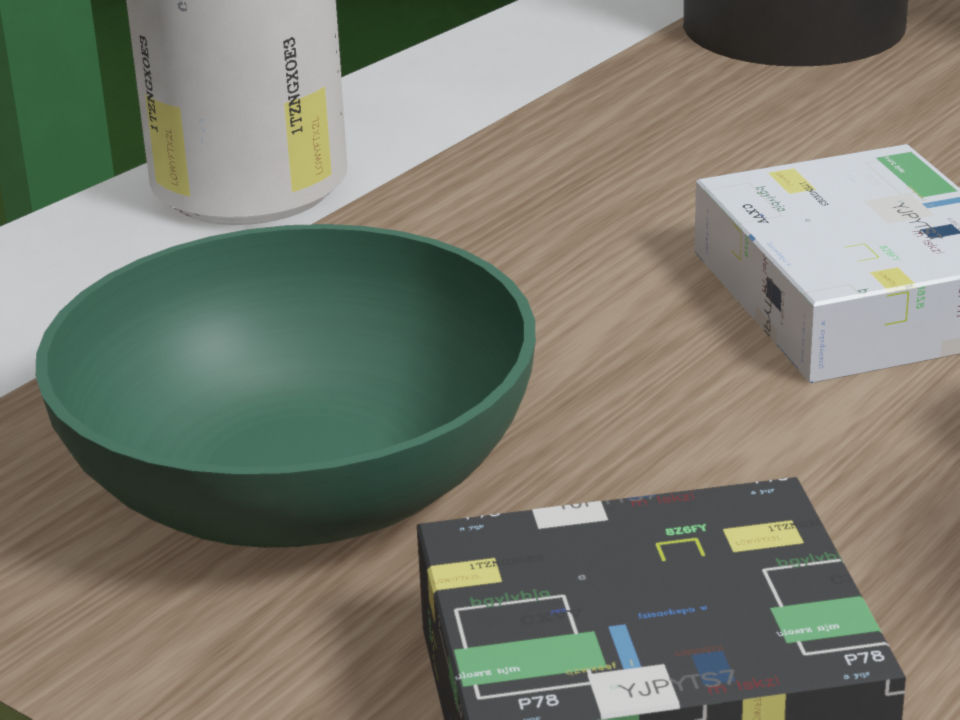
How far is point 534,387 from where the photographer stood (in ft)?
1.96

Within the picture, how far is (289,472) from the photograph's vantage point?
48.3cm

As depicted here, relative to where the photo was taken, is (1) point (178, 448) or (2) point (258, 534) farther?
(1) point (178, 448)

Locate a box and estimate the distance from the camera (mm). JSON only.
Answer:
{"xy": [840, 258], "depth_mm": 602}

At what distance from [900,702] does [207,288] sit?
24.4 centimetres

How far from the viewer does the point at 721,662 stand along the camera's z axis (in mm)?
437

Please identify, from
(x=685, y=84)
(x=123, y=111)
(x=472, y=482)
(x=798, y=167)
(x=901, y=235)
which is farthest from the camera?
(x=123, y=111)

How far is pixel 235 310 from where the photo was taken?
593 mm

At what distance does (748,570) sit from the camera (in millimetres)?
464

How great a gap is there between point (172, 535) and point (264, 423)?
0.168 ft

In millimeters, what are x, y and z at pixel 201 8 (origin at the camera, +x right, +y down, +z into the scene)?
(-87, -109, 650)

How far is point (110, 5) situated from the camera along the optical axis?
11.568 feet

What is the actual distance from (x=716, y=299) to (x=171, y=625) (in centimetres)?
21.4

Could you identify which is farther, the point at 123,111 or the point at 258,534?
the point at 123,111

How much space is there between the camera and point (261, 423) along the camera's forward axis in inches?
22.73

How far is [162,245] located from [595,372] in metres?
0.16

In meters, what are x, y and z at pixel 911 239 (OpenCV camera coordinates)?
(0.126, -0.035, 0.611)

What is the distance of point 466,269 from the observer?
57.3cm
